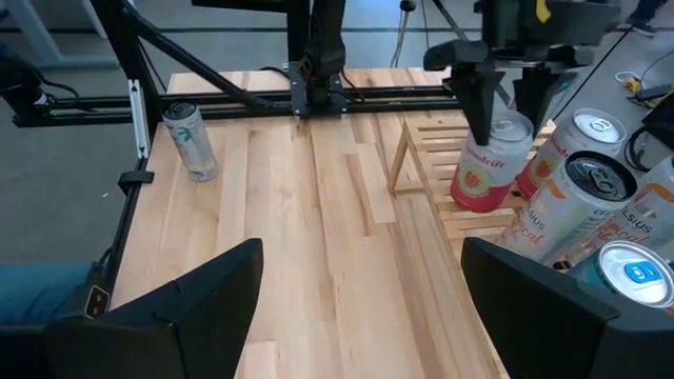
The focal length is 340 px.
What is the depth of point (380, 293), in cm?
54.0
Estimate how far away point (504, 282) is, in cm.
8.4
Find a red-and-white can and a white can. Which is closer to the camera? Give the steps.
Red-and-white can: pixel (490, 164), depth ≈ 36.5 cm
White can: pixel (588, 188), depth ≈ 26.7 cm
Depths: 26.7 < 36.5
Closer: white can
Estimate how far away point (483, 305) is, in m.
0.09
